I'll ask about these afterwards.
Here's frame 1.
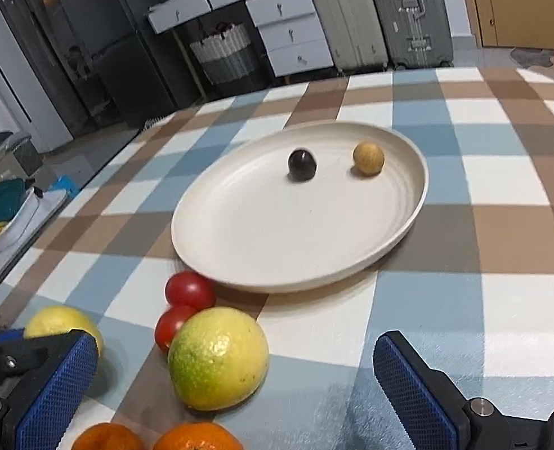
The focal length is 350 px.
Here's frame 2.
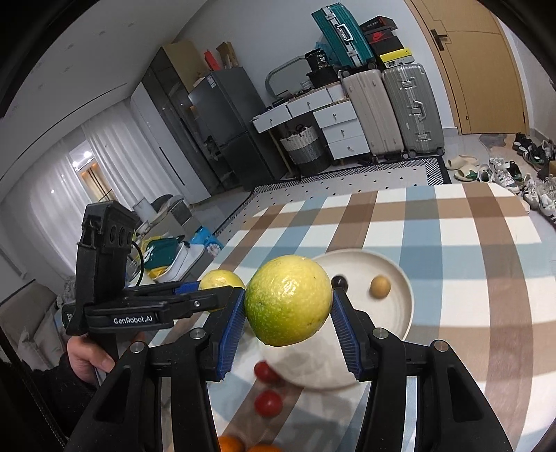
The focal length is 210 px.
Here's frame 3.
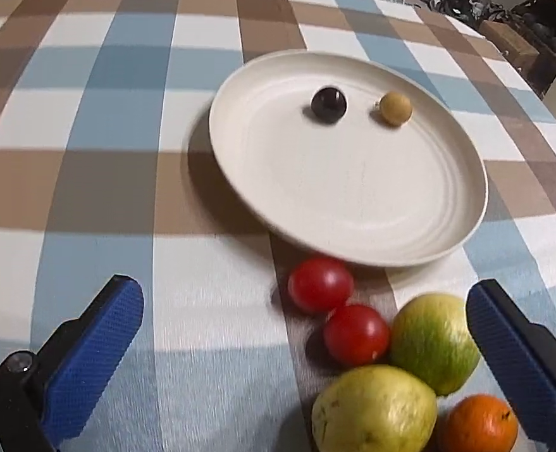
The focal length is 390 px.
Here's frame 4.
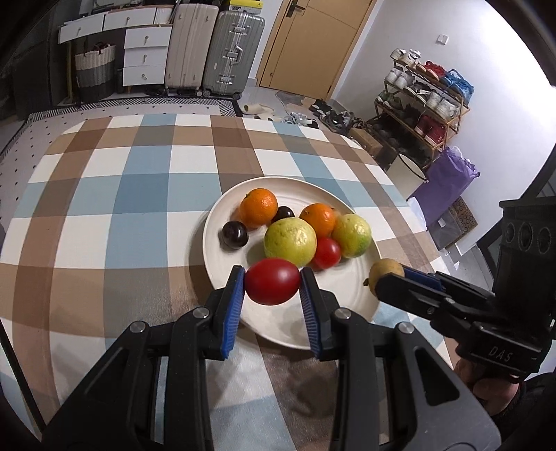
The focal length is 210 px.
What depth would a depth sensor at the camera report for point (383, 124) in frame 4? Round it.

about 66 inches

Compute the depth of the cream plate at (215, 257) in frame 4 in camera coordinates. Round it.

about 9 inches

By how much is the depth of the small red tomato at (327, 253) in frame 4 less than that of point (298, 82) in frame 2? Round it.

61 inches

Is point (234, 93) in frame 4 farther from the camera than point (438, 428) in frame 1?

yes

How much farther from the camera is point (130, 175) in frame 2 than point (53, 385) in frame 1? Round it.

104 inches

